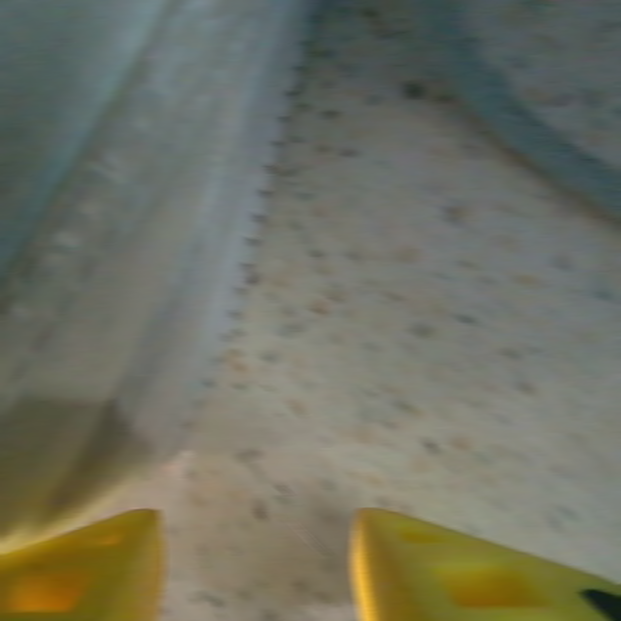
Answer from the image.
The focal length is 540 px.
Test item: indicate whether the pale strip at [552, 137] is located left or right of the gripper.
right
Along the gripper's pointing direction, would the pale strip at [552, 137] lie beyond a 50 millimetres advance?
No.
